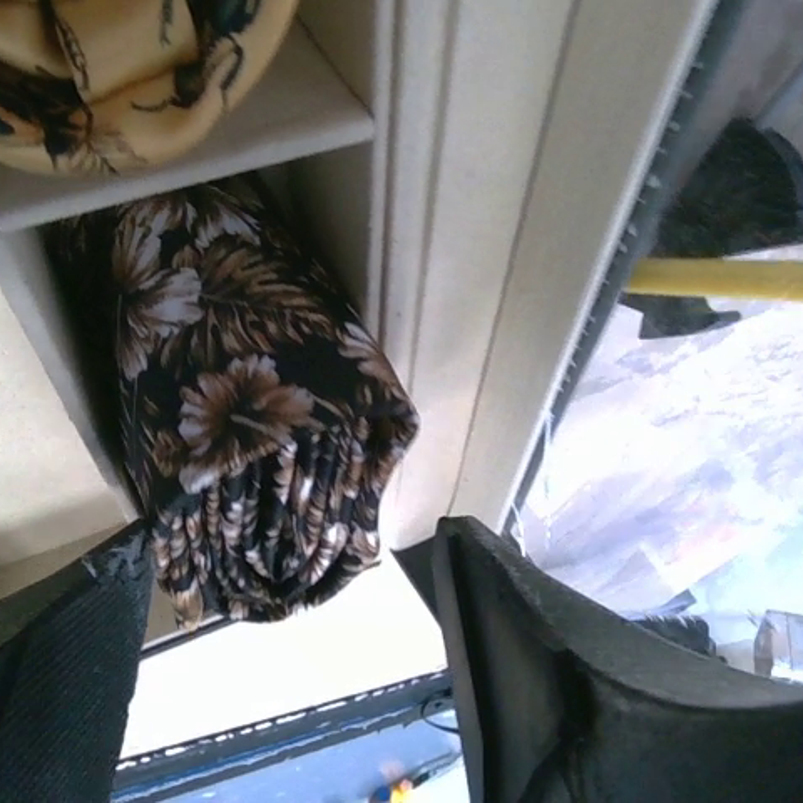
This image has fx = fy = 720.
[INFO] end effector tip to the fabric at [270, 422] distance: 3.9 cm.
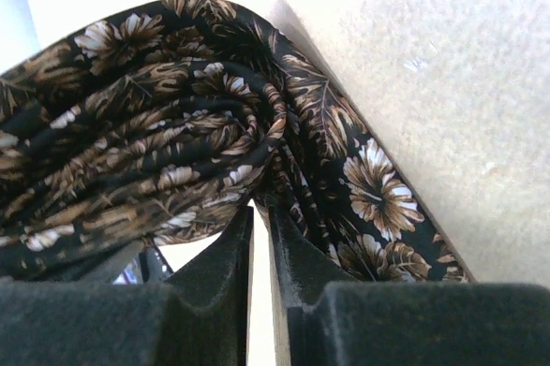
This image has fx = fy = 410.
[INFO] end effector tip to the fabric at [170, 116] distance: 5.0 cm.
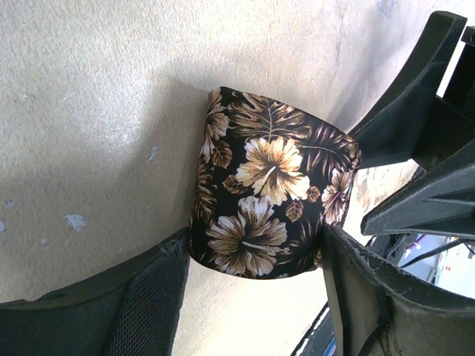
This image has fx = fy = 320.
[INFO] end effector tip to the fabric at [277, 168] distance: 4.3 cm.
